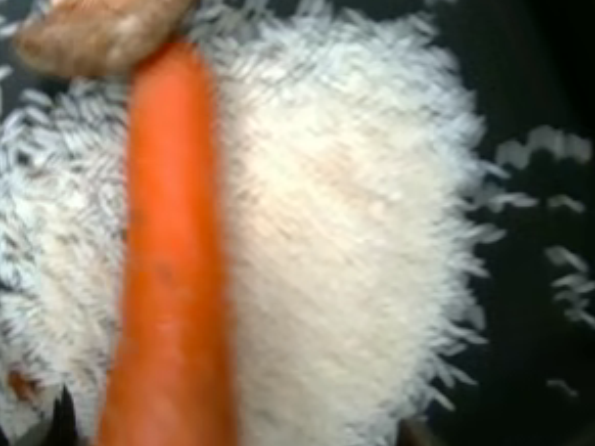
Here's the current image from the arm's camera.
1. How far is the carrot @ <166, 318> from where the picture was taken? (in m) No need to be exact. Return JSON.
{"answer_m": 0.12}
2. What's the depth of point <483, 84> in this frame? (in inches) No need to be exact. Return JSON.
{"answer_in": 7}
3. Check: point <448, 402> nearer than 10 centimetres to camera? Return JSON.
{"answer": false}
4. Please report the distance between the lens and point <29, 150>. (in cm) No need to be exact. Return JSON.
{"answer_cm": 14}
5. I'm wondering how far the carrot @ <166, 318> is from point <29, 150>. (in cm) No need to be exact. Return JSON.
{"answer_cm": 5}
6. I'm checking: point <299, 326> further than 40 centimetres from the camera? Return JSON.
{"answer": false}
